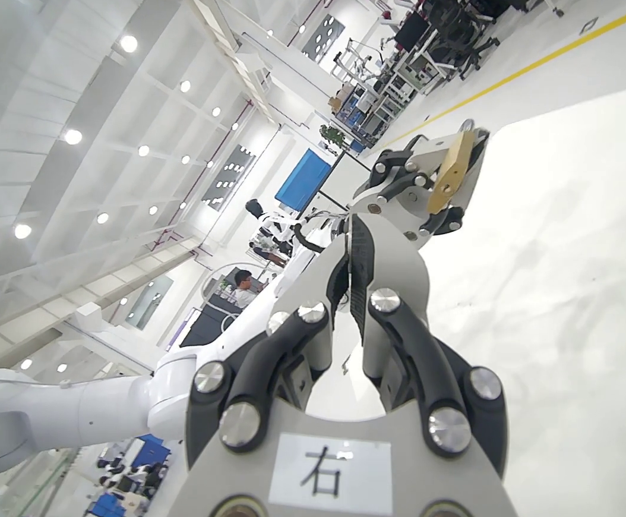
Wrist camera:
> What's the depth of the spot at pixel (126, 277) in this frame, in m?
Approx. 5.68 metres
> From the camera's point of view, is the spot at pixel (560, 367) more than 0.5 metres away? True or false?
False
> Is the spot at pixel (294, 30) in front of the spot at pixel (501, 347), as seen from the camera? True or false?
False
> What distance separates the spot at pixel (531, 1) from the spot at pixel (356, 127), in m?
Approx. 3.09 metres
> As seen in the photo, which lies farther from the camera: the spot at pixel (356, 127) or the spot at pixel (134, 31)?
The spot at pixel (356, 127)
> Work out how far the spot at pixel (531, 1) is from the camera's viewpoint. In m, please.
Approx. 2.53 metres
